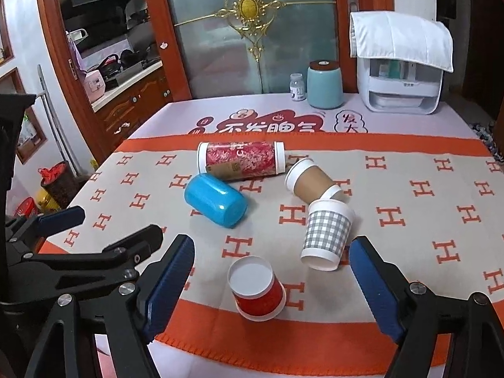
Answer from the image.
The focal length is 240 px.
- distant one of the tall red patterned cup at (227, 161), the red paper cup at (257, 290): The tall red patterned cup.
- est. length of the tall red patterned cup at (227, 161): 17.3 cm.
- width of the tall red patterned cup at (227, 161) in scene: 7.3 cm.
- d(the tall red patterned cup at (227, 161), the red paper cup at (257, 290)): 27.5 cm.
